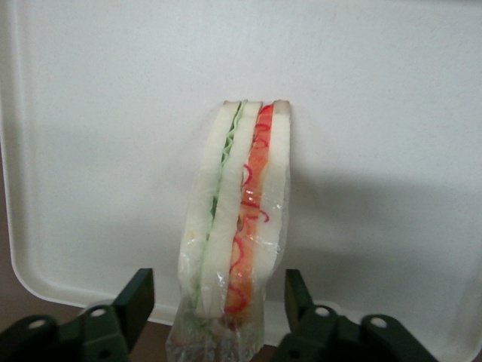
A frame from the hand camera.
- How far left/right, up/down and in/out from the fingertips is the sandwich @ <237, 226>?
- 9 mm to the right, 35 mm up and 15 mm back from the fingertips.
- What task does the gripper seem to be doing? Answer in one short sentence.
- It seems to be picking up or placing a wrapped sandwich on a tray.
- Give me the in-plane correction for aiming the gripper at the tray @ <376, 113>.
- Shift 101 mm to the right and 94 mm up.
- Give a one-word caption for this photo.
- Sandwich
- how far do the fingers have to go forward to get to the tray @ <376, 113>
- 46 mm ahead.
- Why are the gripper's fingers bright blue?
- They aren't blue; they're black.
